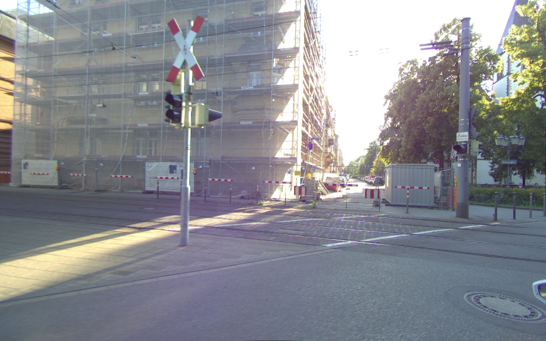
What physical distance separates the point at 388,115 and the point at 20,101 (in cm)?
4840

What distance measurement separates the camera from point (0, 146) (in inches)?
981

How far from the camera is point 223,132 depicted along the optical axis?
1851 cm

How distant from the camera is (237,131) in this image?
18282mm

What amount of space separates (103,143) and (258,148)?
1219 cm

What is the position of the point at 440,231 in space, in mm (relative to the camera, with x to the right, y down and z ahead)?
(4420, 1502, 7466)

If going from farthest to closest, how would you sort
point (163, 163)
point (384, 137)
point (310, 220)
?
point (384, 137)
point (163, 163)
point (310, 220)

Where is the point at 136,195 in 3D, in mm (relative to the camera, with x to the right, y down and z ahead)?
(-7446, 1206, 15092)

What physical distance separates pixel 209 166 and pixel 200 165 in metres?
1.57

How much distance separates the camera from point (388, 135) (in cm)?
5078

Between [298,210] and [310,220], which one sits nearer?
[310,220]

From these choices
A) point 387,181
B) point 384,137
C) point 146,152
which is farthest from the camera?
point 384,137

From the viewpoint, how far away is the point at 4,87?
25.0m

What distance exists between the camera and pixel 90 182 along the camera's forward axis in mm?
21107

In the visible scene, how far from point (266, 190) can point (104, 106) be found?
47.0ft

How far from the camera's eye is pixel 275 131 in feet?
58.0

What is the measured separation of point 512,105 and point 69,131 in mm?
36846

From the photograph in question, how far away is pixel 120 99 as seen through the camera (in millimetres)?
18621

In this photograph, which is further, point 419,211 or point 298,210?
point 419,211

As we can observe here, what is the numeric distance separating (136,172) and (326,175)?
20498 mm

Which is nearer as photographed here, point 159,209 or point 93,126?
point 159,209

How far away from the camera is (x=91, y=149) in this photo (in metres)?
21.5

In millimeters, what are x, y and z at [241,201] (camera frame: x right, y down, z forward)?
(-1712, 1380, 14006)
